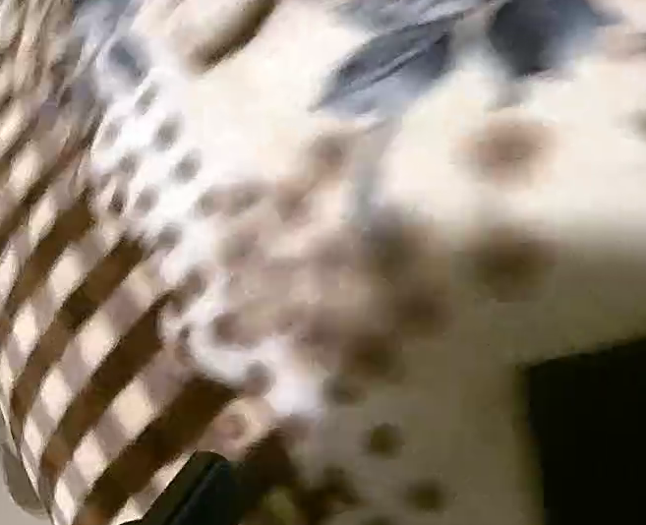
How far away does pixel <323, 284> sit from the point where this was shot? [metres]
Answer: 0.182 metres from the camera.
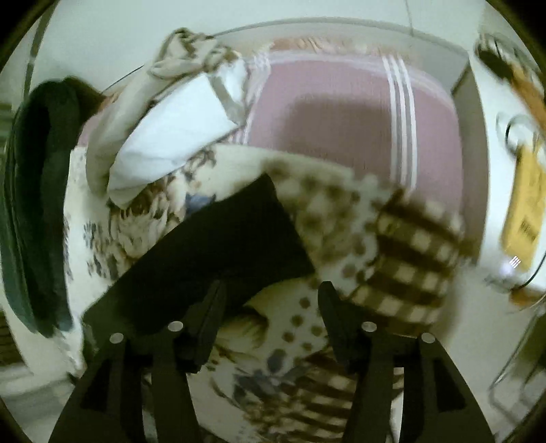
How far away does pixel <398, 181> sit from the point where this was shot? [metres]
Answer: 0.135 metres from the camera.
